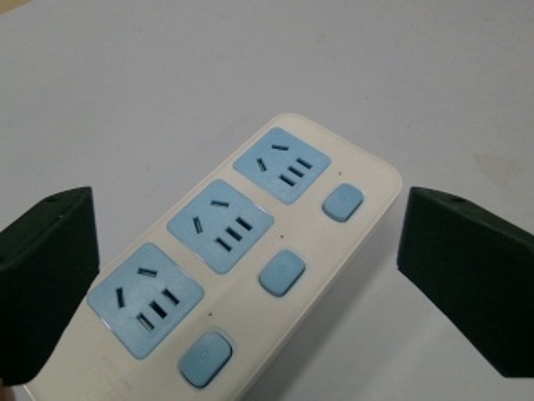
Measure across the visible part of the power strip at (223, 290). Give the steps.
Real size: about 6.9 cm
Opposite edges: (147, 230), (284, 339)
Apparent size = sqrt((284 - 147)^2 + (339 - 230)^2) = 175 px
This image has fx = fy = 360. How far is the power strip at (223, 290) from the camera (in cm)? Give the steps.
Depth = focal length * real size / apparent size = 360 * 6.9 / 175 = 14.2 cm
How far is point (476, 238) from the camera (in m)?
0.077
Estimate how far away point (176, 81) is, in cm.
24.8
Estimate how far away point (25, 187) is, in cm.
20.7
